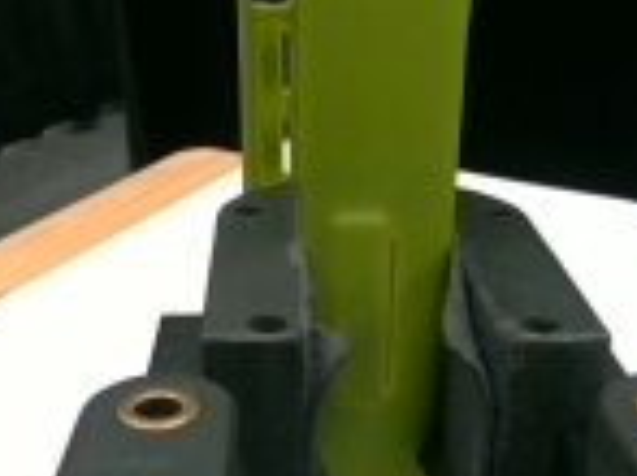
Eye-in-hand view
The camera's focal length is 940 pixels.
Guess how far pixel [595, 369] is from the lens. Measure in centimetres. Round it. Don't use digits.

Eight centimetres

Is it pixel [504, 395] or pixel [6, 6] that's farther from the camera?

Pixel [6, 6]

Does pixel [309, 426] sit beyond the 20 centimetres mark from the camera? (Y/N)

N

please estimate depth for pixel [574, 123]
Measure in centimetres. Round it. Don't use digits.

One hundred one centimetres

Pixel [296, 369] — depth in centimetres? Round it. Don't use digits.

Eight centimetres

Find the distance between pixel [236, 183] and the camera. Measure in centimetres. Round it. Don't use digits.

Sixty-two centimetres

